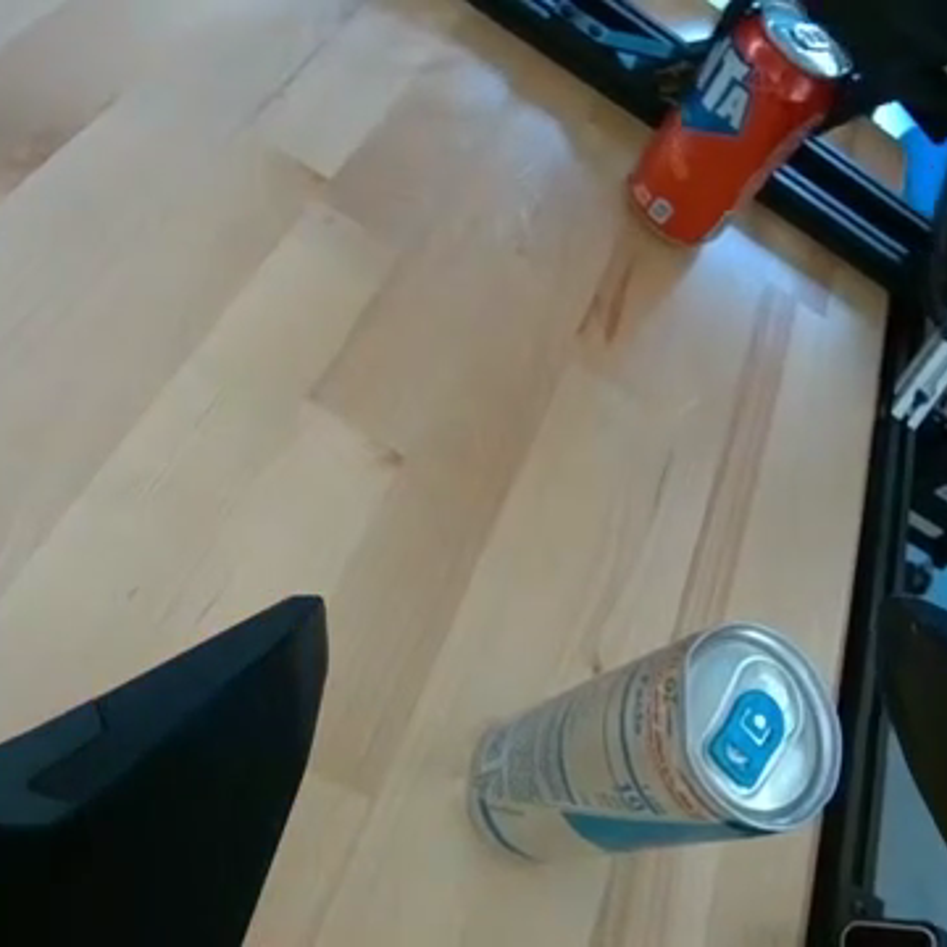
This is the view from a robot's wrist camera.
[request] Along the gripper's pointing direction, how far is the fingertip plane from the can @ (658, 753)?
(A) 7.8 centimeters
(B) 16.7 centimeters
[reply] A
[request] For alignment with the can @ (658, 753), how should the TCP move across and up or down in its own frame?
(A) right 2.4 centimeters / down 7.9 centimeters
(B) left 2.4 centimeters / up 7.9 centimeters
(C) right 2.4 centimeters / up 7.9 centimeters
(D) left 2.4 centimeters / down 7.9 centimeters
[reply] A
